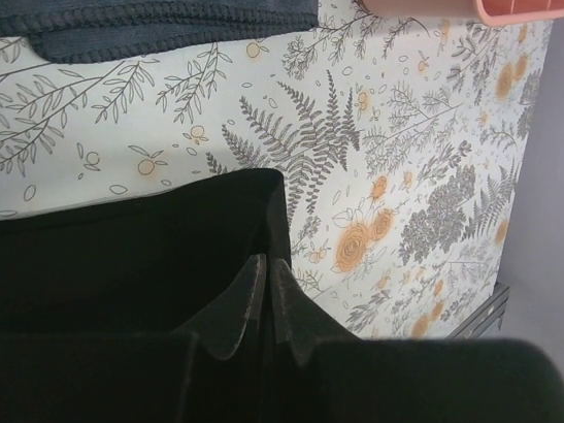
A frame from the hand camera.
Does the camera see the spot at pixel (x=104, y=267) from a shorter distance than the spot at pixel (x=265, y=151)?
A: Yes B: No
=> A: Yes
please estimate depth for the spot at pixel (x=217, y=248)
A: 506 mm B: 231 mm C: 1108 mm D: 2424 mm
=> B: 231 mm
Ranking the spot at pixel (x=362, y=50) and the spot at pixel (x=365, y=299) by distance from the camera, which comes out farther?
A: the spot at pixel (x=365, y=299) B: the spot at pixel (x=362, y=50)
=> A: the spot at pixel (x=365, y=299)
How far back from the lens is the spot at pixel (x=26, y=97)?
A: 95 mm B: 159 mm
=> B: 159 mm
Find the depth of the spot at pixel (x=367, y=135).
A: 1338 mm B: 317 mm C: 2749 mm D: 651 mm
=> B: 317 mm
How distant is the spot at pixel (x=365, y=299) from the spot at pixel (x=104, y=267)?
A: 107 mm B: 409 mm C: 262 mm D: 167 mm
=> C: 262 mm
